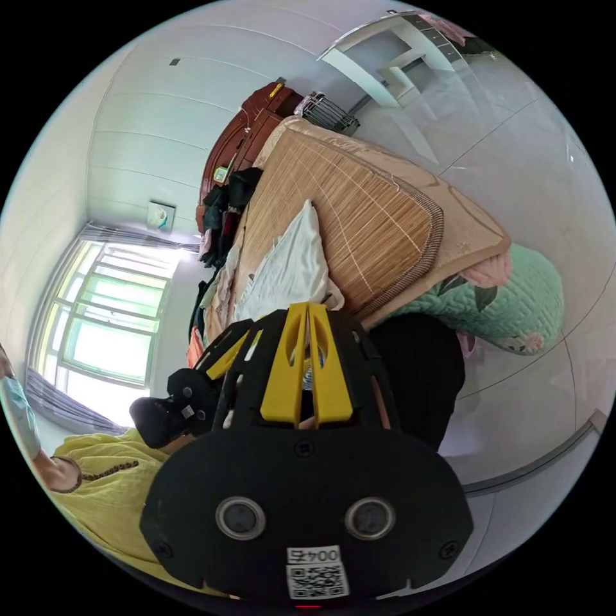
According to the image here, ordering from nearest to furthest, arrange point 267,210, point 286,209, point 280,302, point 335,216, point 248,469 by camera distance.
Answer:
1. point 248,469
2. point 335,216
3. point 280,302
4. point 286,209
5. point 267,210

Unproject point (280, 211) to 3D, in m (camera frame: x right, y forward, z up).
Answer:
(-0.117, 0.647, 0.408)

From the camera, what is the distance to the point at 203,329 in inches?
43.31

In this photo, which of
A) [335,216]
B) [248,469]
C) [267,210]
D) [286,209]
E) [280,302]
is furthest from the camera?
[267,210]

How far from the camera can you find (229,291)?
1.131 meters

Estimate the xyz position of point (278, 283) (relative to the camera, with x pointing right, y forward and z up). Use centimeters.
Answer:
(-8.4, 46.6, 7.8)

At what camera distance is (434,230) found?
0.151 m

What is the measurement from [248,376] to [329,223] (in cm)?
34.6

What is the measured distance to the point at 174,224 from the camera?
2322mm

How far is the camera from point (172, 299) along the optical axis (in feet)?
7.320

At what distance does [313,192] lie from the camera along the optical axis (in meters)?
0.441

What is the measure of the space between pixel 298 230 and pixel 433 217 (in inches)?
13.41

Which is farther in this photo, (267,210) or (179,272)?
(179,272)

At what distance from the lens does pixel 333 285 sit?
0.902 feet

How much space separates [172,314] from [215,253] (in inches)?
50.59

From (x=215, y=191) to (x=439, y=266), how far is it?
2.368m

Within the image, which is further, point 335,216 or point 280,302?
point 280,302

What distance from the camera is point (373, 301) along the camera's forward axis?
0.216 metres

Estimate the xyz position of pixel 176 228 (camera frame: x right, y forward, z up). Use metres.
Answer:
(-2.300, 2.394, 1.475)

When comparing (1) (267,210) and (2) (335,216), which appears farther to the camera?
(1) (267,210)

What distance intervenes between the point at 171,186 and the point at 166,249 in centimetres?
111.2

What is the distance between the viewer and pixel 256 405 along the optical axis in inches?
2.43

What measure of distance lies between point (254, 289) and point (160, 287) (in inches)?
105.87
